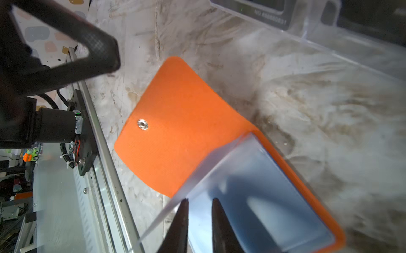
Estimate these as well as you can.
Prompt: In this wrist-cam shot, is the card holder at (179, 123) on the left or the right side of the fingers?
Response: Left

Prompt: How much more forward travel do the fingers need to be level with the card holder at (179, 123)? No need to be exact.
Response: 0.03 metres

